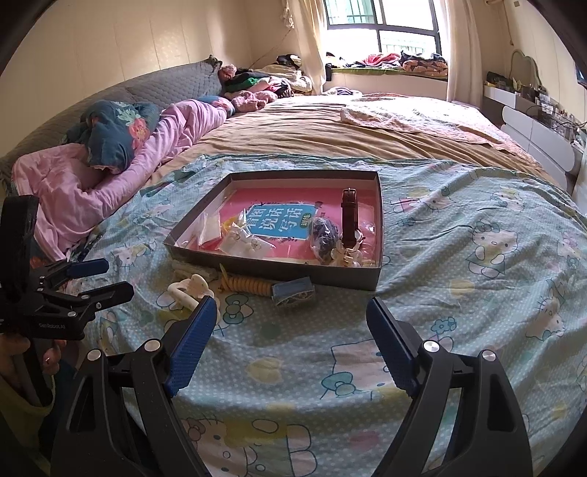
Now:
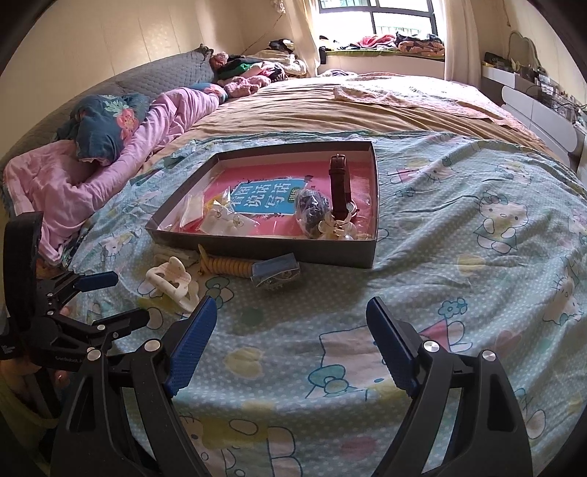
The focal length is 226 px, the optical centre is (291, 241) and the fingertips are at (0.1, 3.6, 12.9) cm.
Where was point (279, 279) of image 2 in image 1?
[296, 299]
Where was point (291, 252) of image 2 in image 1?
[307, 276]
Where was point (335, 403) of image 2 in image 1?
[347, 402]
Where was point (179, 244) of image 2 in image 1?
[199, 261]
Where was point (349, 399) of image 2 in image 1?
[358, 399]
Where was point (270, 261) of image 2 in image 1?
[289, 283]
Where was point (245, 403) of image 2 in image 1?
[269, 404]
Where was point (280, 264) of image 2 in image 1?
[298, 286]
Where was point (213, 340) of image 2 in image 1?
[236, 351]
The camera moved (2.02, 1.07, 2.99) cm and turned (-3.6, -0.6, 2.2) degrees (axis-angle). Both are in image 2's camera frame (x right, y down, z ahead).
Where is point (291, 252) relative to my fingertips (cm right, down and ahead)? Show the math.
In image 1: (307, 276)
Lens distortion: small
Corrected for the turn = (307, 276) rotated by (3.6, 0.6, -2.2) degrees = (310, 261)
Shift in x = 310 - 291 = 19 px
Pixels from centre = 310 - 291 = 19 px
Depth = (focal length · move right - pixels from centre · move ahead) / shift = (226 · 2.02 - 19 · 2.99) / 19 = (456.52 - 56.81) / 19 = 399.71 / 19 = 21.0 cm
Right of the camera = (x - centre x) · depth / focal length = (291 - 291) · 21.0 / 226 = 0.0 cm
Down from the camera = (y - centre y) · depth / focal length = (252 - 241) · 21.0 / 226 = 1.0 cm
From the fingertips = (right, down, depth) - fingertips = (0.0, 1.0, 21.0) - (0.1, 3.6, 12.9) = (-0.1, -2.6, 8.1) cm
Between the fingers? no
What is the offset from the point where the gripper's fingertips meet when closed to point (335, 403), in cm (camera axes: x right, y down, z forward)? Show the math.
In image 1: (347, 402)
Lens distortion: too large to triangulate
Depth by eye ≈ 11.3 cm
Right of the camera ≈ 2.8 cm
Down from the camera ≈ 10.2 cm
From the fingertips = (right, down, depth) - fingertips = (2.8, 10.2, 11.3) - (0.1, 3.6, 12.9) = (2.7, 6.6, -1.6) cm
Between the fingers? no
